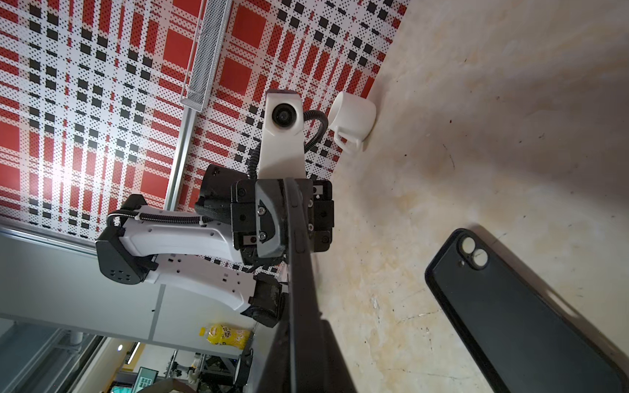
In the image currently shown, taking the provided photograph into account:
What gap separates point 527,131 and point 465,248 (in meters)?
0.120

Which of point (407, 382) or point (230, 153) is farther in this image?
point (230, 153)

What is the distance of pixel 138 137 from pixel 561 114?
0.839m

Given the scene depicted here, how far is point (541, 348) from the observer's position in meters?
0.183

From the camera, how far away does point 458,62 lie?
1.204ft

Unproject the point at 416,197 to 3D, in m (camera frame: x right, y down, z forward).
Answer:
(0.145, 0.001, 0.361)

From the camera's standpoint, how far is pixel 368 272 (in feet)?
1.347

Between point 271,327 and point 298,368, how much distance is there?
1.734 ft

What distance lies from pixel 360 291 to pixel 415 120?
11.09 inches

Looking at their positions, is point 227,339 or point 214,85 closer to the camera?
point 214,85

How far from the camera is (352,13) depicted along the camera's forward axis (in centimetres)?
64.8

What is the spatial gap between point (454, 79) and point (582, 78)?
0.163 m

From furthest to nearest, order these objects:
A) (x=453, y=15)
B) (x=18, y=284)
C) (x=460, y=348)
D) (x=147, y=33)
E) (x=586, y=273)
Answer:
(x=18, y=284)
(x=147, y=33)
(x=453, y=15)
(x=460, y=348)
(x=586, y=273)

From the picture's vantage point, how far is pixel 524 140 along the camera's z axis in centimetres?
24.5

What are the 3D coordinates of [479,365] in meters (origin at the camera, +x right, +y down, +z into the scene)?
(0.137, 0.133, 0.209)

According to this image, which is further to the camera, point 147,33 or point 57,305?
point 57,305

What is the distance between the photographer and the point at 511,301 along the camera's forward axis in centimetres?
20.9

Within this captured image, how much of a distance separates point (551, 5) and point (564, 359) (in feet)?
1.017

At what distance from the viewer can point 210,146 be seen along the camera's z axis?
2.334 ft

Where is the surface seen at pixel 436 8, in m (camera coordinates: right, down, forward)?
(0.226, -0.327, 0.472)

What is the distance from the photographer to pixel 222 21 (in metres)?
0.568

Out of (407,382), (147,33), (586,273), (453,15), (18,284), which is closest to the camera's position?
(586,273)

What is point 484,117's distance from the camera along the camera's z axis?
0.297 metres
